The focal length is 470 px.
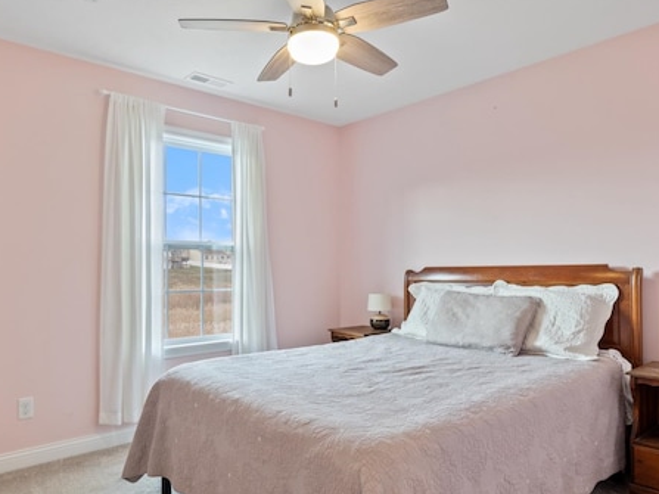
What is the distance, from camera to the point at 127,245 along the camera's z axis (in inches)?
125

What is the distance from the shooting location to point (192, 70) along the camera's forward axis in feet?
10.9

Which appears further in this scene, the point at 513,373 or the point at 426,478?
the point at 513,373

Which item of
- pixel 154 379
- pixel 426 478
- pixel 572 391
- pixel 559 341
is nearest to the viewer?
pixel 426 478

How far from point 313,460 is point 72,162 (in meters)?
2.63

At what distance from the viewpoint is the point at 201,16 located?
2.67 metres

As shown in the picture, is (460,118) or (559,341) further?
(460,118)

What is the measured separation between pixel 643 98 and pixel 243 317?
10.1ft

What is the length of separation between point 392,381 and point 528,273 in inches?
62.6

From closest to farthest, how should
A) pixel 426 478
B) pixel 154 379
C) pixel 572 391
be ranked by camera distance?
pixel 426 478
pixel 572 391
pixel 154 379

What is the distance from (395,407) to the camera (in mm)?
1734

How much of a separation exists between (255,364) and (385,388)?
2.41 ft

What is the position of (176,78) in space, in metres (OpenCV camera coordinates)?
(-1.14, -1.24, 3.47)

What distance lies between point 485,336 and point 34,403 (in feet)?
9.27

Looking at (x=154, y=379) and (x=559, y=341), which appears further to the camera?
(x=154, y=379)

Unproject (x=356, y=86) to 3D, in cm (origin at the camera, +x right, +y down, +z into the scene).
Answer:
(20, -124, 368)

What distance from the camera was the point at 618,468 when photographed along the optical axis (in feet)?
7.94

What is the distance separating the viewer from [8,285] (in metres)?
2.75

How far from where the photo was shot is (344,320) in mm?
4648

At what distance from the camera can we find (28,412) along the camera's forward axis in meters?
2.79

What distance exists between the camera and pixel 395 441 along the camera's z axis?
142cm

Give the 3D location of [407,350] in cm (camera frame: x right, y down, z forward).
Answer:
(48, 64, 288)

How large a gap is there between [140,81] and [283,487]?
301 centimetres
